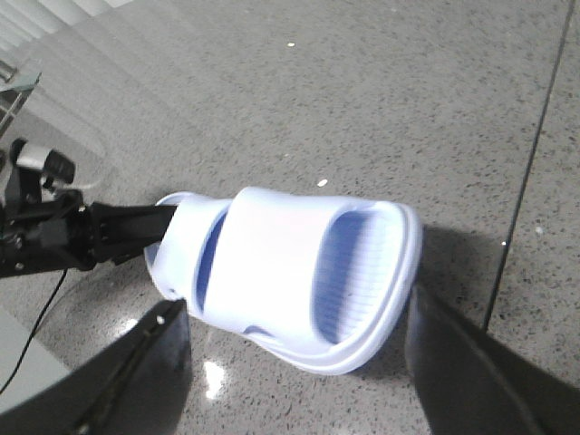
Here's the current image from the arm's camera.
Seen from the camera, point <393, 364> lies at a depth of 27.2 cm.
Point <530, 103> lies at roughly 30.7 cm from the camera.
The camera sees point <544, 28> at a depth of 32.9 cm.
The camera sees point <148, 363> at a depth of 8.8 cm.
